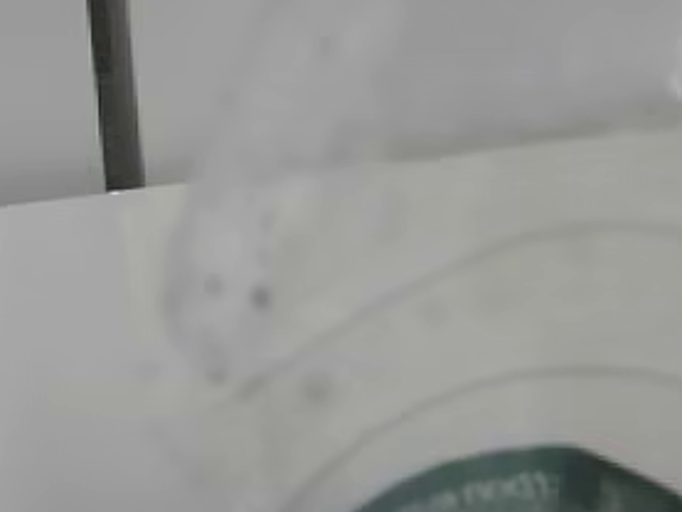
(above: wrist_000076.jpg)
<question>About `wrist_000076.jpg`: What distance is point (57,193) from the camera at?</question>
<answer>The camera is 29.9 centimeters from point (57,193).</answer>
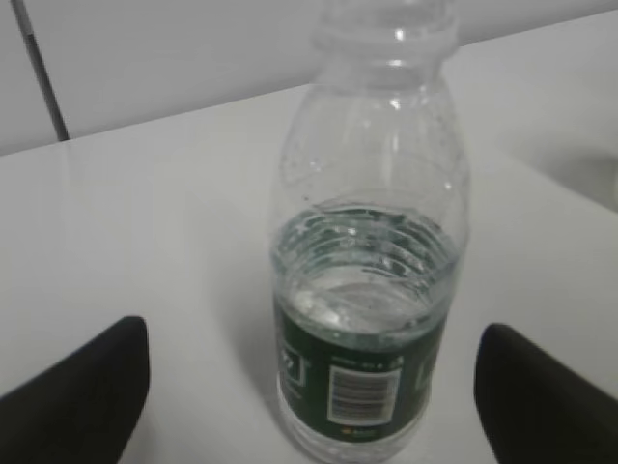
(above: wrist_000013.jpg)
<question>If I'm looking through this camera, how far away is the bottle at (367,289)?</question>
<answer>It's roughly 13.8 centimeters from the lens.</answer>
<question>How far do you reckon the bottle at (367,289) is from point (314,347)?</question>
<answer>I'd say 2.3 centimeters.</answer>
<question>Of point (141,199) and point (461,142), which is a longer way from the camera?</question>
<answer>Point (461,142), by depth.</answer>
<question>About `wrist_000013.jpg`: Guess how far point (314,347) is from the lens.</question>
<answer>Estimated at 13.9 centimeters.</answer>
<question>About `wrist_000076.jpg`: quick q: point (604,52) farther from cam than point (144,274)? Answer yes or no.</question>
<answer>Yes.</answer>
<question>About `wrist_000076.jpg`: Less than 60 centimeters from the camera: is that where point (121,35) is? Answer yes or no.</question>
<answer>Yes.</answer>
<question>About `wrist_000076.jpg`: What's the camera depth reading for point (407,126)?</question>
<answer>Close to 31.4 centimeters.</answer>
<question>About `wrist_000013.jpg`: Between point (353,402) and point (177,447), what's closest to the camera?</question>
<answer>The nearer one is point (353,402).</answer>
